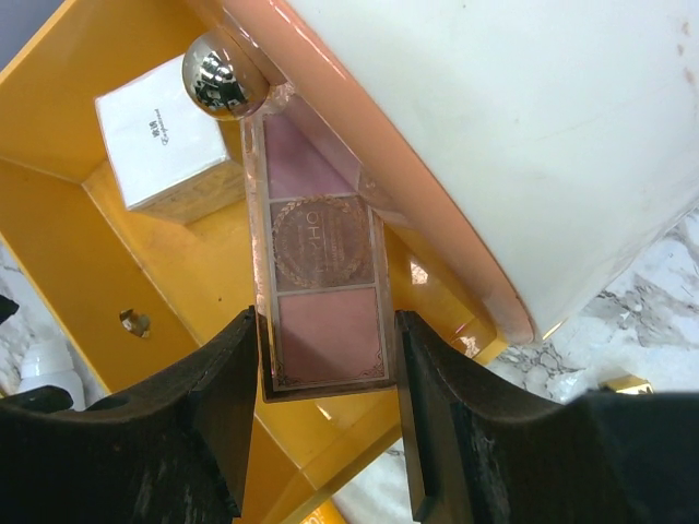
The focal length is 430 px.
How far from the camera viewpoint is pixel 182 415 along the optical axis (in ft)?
0.231

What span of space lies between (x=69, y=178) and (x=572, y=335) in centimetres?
32.7

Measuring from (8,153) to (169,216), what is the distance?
0.263 feet

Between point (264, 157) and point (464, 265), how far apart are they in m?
0.083

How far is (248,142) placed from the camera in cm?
14.4

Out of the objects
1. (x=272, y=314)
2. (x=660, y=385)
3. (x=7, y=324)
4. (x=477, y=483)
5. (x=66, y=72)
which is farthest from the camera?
(x=7, y=324)

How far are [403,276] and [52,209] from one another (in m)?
0.177

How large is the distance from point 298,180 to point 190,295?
0.403 ft

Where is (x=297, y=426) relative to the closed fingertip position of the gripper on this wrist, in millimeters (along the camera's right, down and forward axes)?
(-22, 63, 69)

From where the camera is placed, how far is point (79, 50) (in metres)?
0.191

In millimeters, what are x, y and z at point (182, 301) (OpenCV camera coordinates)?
(-93, 20, 233)

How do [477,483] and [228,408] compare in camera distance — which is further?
[228,408]

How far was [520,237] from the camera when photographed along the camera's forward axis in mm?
85

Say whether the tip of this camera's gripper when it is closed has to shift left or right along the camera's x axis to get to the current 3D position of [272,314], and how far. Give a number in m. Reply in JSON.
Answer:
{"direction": "left", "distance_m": 0.020}

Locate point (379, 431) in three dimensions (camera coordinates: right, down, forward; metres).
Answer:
(0.009, 0.058, 0.149)

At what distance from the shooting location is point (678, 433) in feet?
0.106

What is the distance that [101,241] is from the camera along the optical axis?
0.734 ft

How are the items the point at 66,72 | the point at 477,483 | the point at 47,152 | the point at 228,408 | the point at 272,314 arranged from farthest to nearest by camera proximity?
the point at 47,152
the point at 66,72
the point at 272,314
the point at 228,408
the point at 477,483

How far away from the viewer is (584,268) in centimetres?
9.6

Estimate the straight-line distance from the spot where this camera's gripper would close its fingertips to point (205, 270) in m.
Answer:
0.113

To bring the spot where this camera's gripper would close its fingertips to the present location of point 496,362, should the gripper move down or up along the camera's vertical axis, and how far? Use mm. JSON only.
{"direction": "down", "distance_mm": 48}

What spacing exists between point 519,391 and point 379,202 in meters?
0.074

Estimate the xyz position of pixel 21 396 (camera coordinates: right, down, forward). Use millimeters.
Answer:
(-109, 43, 139)

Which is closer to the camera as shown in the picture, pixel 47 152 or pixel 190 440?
pixel 190 440

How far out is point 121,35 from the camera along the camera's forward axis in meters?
0.197

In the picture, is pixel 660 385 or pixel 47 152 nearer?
pixel 47 152

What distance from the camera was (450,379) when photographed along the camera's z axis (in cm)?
8.6
